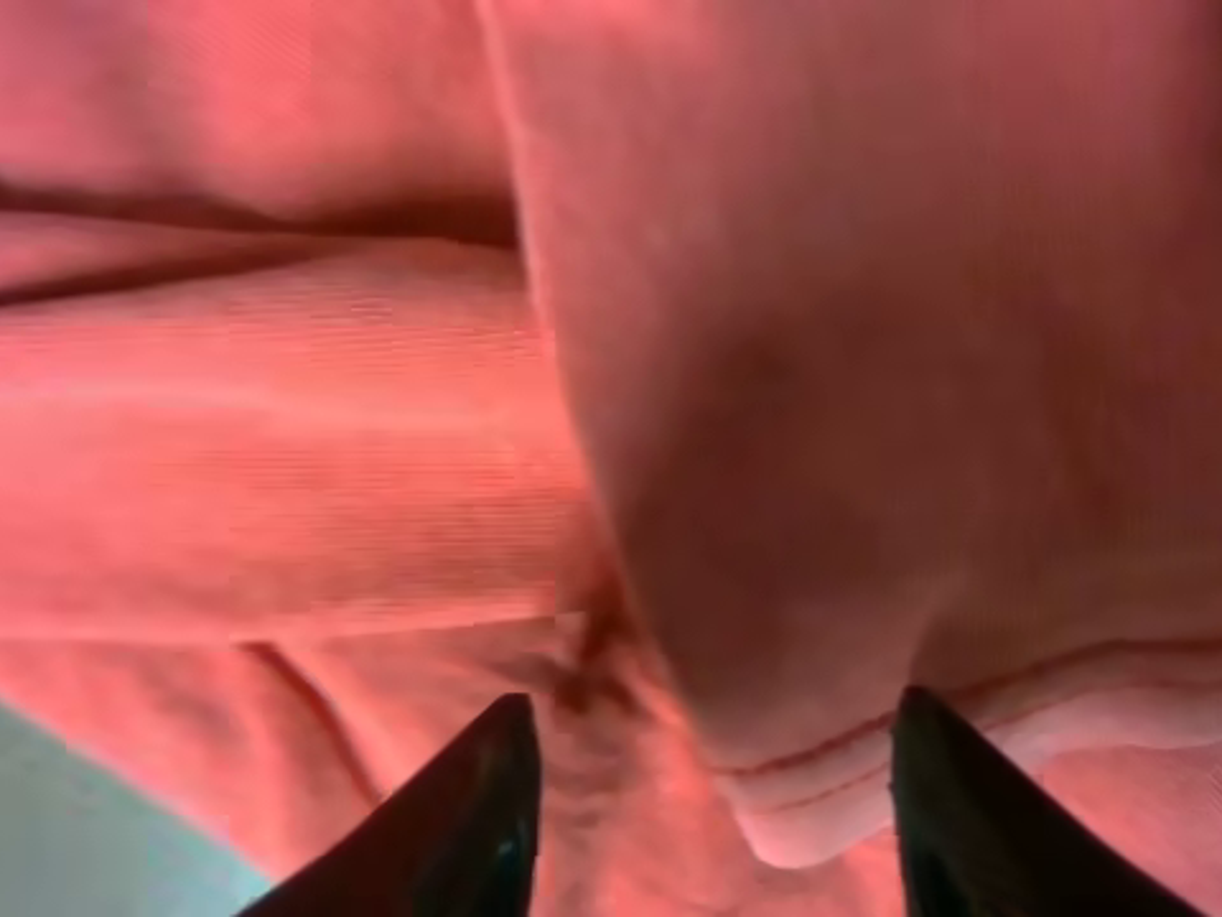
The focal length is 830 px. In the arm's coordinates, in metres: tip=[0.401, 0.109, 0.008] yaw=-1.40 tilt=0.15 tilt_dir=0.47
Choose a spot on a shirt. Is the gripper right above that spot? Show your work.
Shirt: pixel (823, 762)
Spot straight below the gripper: (715, 677)
Gap right in the picture ~ 0.015 m
Gap up in the picture ~ -0.013 m
Picture right, in the arm's axes = (cos(yaw), sin(yaw)) = (cos(-1.40), sin(-1.40)) = (0.170, -0.985)
Picture up, in the arm's axes = (-sin(yaw), cos(yaw)) = (0.985, 0.170)
Move = gap right * picture right + gap up * picture up = 0.015 * (0.170, -0.985) + (-0.013) * (0.985, 0.170) = (-0.010, -0.017) m
New position = tip + move = (0.401, 0.109) + (-0.010, -0.017) = (0.391, 0.092) m
Length of the move = sqrt((-0.010)**2 + (-0.017)**2) = 0.01972 m
Lined up (within 0.02 m)? 0.01972 < 0.02, so yes
